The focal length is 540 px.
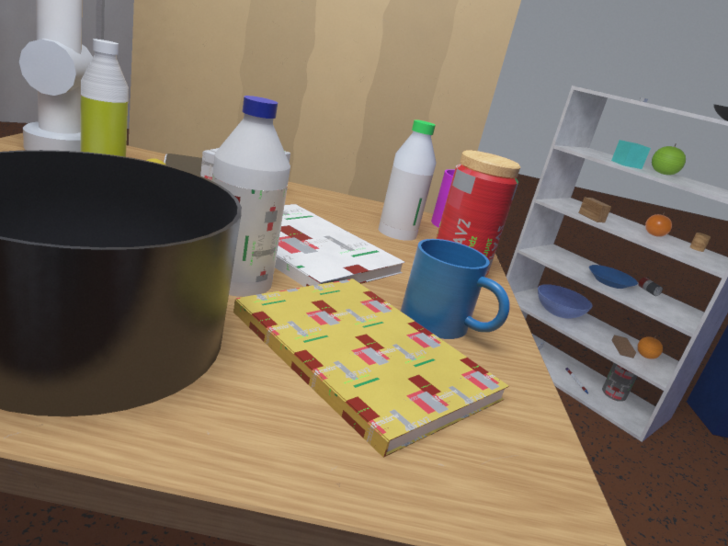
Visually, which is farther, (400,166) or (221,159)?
(400,166)

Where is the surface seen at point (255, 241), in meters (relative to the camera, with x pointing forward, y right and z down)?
(0.502, -0.101, -0.029)

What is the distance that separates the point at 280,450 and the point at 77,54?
2.218ft

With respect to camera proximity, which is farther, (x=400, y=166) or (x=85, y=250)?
(x=400, y=166)

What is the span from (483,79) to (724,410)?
123.9 centimetres

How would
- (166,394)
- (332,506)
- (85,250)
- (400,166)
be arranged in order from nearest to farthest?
1. (85,250)
2. (332,506)
3. (166,394)
4. (400,166)

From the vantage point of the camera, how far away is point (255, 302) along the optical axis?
487 millimetres

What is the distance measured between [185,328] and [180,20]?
3.332ft

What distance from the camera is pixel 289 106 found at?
1204 millimetres

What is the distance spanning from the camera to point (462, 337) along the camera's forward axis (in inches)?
21.28

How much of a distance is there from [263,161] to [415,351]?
21.2 centimetres

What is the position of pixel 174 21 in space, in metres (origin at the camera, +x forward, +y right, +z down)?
(1.153, -0.403, -0.534)

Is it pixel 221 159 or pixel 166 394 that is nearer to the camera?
pixel 166 394

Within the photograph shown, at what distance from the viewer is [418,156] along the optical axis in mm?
730

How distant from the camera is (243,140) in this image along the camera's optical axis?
475mm

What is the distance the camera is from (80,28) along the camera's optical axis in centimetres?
74.9

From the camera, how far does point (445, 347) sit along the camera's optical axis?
19.07 inches

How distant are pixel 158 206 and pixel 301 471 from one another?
0.884ft

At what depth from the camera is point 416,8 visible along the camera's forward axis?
3.651 ft

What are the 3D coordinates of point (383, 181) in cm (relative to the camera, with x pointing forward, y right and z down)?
(125.5, 4.6, -21.1)

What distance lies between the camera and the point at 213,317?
38.5 cm

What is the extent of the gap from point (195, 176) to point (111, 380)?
19.1 cm

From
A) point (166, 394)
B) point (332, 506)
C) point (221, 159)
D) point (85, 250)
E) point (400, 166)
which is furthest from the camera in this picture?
point (400, 166)
